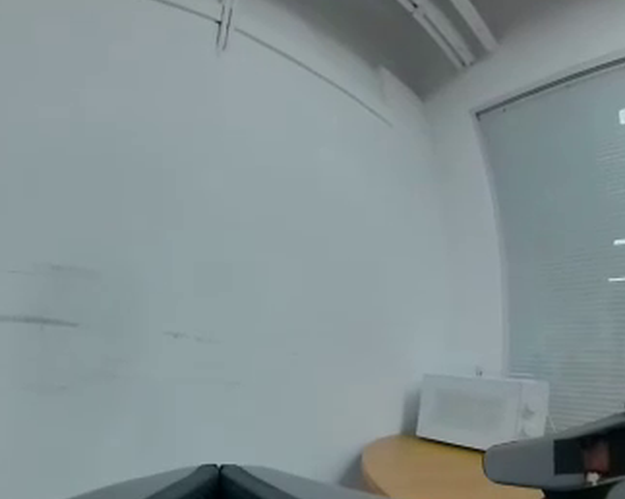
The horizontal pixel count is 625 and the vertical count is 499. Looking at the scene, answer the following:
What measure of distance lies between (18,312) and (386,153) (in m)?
1.354

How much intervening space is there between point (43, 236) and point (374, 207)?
1.024 m

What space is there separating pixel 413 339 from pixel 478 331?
0.437m

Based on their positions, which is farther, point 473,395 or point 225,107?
point 473,395

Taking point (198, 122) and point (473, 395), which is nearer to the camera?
point (198, 122)

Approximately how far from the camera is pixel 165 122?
63.8 cm

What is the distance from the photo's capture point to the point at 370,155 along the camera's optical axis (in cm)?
120.3

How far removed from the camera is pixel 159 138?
61.8 centimetres

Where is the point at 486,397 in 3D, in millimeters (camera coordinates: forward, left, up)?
(919, -636, -467)

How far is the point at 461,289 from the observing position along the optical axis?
57.61 inches

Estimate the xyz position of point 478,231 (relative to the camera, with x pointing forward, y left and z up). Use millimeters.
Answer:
(1490, -833, 116)

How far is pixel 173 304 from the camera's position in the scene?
1.795ft

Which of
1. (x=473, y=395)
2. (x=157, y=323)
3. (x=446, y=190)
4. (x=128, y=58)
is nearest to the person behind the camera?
(x=157, y=323)

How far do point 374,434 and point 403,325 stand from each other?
1.367 ft

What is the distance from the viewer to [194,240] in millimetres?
616

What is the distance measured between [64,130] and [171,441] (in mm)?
710

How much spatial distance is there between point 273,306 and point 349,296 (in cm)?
29.4

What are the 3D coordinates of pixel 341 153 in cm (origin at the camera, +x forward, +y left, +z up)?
(107.0, -10.7, 33.5)

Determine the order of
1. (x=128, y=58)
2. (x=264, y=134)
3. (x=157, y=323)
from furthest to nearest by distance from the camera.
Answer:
(x=264, y=134)
(x=128, y=58)
(x=157, y=323)

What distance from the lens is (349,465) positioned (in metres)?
0.800

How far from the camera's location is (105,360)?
42.2cm

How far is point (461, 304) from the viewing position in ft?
4.720
